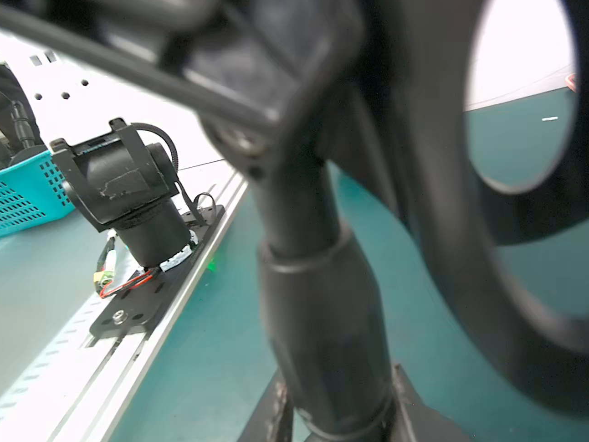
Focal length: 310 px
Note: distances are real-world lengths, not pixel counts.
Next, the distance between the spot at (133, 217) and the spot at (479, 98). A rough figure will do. 0.56 m
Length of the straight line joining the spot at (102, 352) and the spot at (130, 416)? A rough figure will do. 0.09 m
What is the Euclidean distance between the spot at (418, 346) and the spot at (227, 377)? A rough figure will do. 0.14 m
